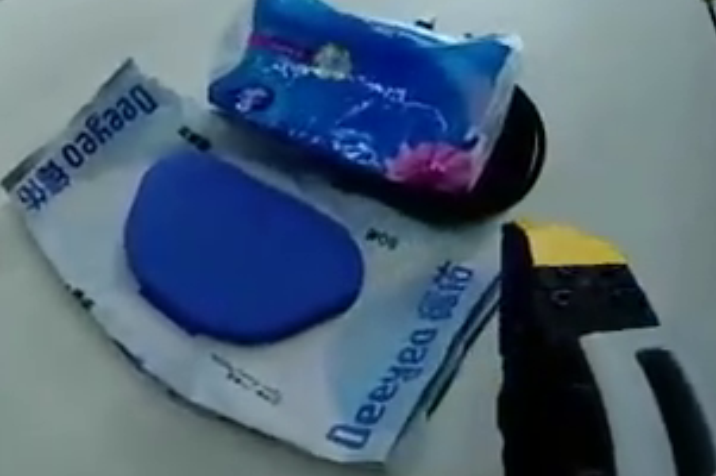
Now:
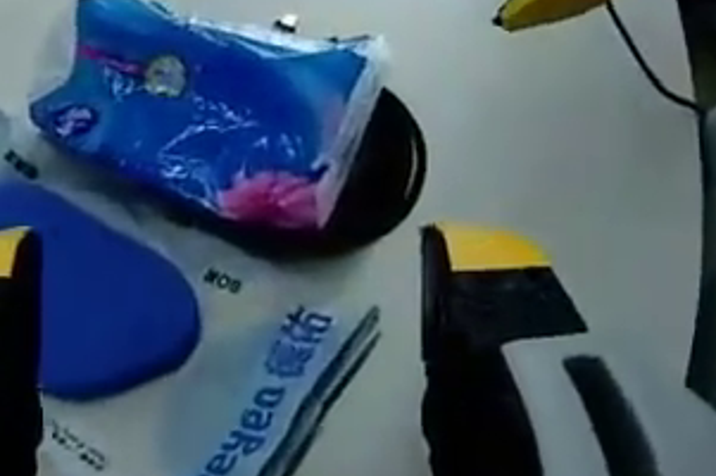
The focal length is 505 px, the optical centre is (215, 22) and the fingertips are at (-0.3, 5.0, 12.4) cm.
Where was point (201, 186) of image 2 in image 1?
[370, 155]
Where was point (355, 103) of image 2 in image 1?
[501, 86]
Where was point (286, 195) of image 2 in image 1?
[446, 161]
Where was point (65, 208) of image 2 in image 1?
[237, 177]
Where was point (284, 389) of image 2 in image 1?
[435, 329]
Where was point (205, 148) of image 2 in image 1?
[372, 123]
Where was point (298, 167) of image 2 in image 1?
[453, 139]
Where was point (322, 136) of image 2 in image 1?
[471, 114]
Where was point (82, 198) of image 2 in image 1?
[253, 168]
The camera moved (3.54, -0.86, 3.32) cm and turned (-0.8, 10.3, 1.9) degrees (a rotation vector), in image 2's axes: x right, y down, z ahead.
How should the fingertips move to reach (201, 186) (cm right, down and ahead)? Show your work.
Same point in image 1: (370, 155)
Lens distortion: too large to triangulate
Estimated depth ~ 17.7 cm
Right of the camera ~ -0.5 cm
Down from the camera ~ 6.0 cm
From the fingertips = (right, down, depth) - fingertips = (-0.5, 6.0, 17.7) - (-0.3, 5.0, 12.4) = (-0.2, 1.0, 5.3) cm
If I closed now, would that point be between the fingertips? no
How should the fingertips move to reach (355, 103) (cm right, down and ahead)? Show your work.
Same point in image 1: (501, 86)
Lens distortion: too large to triangulate
Estimated depth ~ 17.1 cm
Right of the camera ~ 4.9 cm
Down from the camera ~ 2.9 cm
From the fingertips = (right, down, depth) - fingertips = (4.9, 2.9, 17.1) - (-0.3, 5.0, 12.4) = (5.2, -2.1, 4.7) cm
If I closed now, would that point be between the fingertips? no
